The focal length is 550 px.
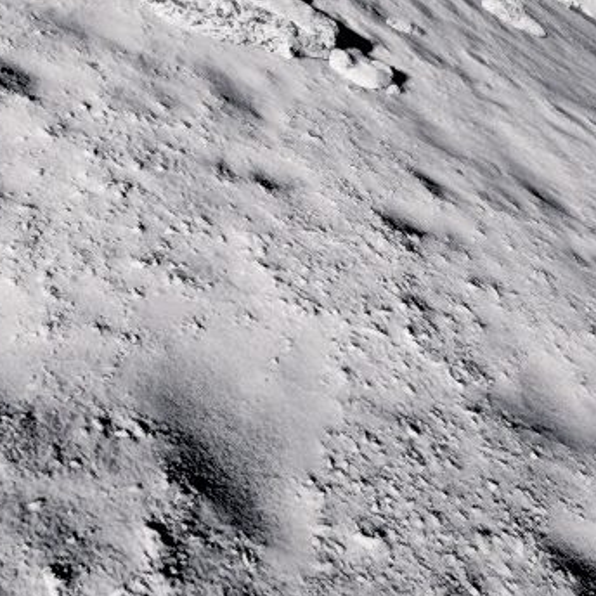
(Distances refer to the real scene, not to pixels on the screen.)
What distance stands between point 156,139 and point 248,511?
3.45 meters

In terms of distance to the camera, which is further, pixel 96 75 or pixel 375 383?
pixel 96 75

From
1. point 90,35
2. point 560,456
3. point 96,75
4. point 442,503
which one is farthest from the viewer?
point 90,35

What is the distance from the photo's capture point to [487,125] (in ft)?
26.8

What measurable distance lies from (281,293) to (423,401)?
53.1 inches

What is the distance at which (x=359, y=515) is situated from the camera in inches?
128

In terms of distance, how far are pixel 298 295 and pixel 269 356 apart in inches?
25.6

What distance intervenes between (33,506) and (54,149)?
9.53 feet

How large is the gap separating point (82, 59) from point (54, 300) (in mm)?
3048

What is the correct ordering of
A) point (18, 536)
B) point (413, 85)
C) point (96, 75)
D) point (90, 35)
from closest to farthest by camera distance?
point (18, 536) → point (96, 75) → point (90, 35) → point (413, 85)

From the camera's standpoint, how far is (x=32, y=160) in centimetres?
459

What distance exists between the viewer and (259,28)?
23.3 feet

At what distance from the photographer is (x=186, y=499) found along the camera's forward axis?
3.10m

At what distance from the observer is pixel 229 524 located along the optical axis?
10.0 ft

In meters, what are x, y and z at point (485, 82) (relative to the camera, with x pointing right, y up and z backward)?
(3.48, 3.98, -9.61)

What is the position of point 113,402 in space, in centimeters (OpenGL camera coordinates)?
(-101, -59, -342)

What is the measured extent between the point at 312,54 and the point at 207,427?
5786 millimetres

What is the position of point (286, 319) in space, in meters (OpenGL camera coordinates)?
(-0.05, -0.15, -4.19)

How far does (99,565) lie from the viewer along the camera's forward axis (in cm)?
279

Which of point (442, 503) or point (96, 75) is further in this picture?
point (96, 75)

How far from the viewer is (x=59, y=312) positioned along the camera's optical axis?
3.76m

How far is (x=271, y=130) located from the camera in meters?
5.83

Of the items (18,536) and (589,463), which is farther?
(589,463)
